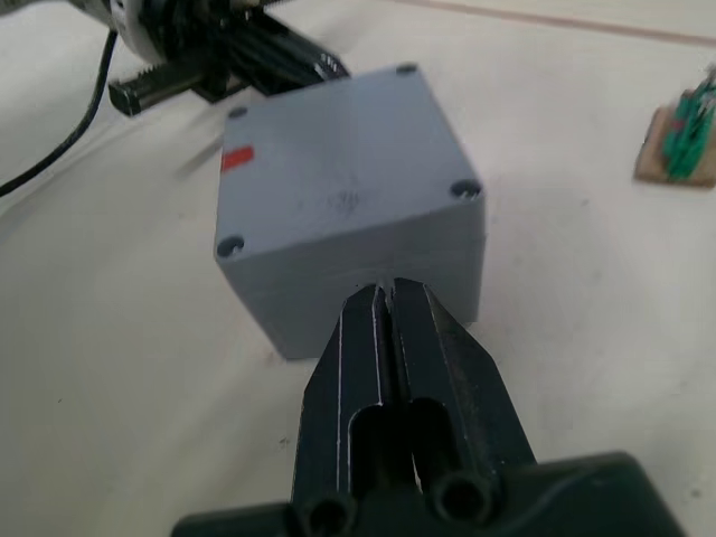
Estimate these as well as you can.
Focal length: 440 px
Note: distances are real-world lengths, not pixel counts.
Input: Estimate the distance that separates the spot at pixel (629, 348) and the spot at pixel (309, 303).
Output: 10 centimetres
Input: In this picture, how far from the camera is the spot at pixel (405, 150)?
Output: 11 centimetres
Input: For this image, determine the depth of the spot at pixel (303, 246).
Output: 10 centimetres
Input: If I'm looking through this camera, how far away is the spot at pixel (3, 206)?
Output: 20 centimetres
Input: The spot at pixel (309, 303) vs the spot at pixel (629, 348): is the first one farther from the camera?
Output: No
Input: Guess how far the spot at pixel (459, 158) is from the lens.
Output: 11 centimetres
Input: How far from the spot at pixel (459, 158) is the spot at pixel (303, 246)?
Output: 4 centimetres
